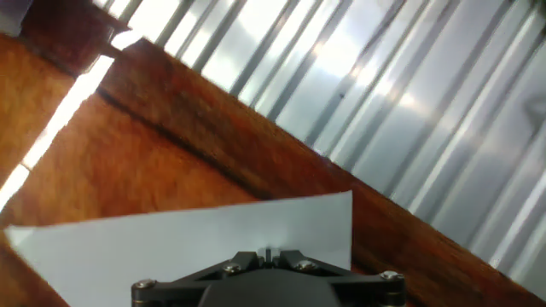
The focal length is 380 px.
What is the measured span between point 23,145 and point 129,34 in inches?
5.29

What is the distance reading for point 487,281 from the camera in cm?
32.3

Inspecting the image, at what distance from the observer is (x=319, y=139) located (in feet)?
1.10

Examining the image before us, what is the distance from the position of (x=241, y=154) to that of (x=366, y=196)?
113 mm

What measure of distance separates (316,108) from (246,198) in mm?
99

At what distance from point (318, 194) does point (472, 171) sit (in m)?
0.13

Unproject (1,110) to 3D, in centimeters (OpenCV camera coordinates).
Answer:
(-24.2, -3.5, 34.1)

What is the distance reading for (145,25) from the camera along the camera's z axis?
343 millimetres

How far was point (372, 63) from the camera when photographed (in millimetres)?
338

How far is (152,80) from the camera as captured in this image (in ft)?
1.11

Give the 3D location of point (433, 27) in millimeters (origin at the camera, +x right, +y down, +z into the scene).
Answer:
(138, -107, 338)

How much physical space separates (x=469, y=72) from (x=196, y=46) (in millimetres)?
239

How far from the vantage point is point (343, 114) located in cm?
33.6

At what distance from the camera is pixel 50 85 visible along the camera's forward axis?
0.34 m

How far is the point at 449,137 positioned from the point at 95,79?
31.1 centimetres

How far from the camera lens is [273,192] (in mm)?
333

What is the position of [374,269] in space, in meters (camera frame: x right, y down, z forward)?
(0.083, 0.101, 0.326)

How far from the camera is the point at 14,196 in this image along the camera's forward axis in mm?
337
